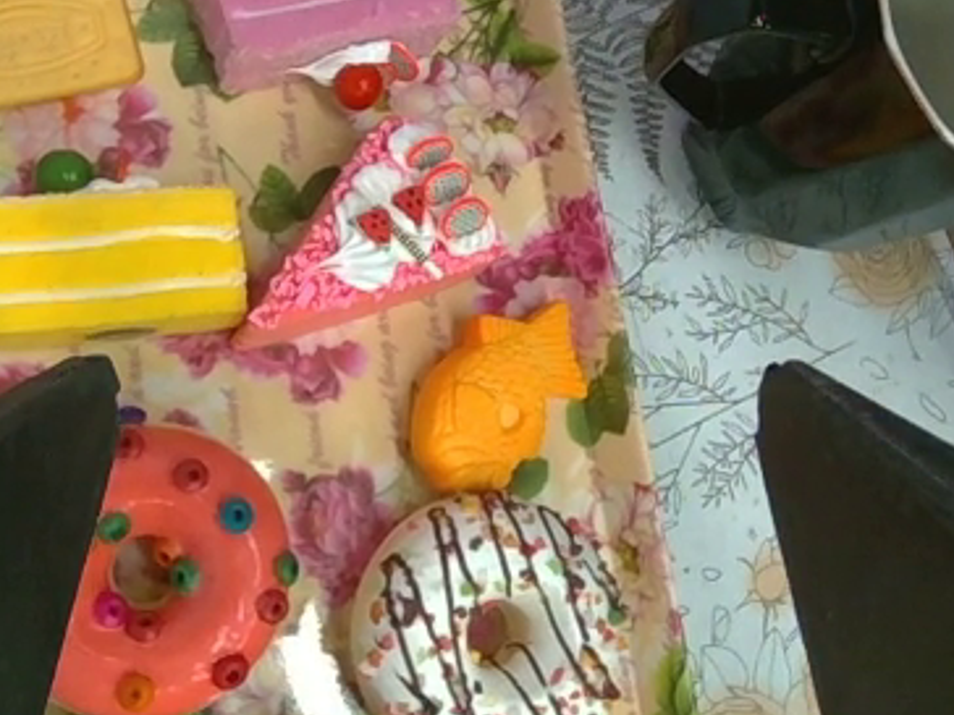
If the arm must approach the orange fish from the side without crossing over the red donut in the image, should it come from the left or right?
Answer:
right
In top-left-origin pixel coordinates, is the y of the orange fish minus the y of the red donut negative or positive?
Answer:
negative
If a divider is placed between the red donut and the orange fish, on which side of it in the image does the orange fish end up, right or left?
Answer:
right
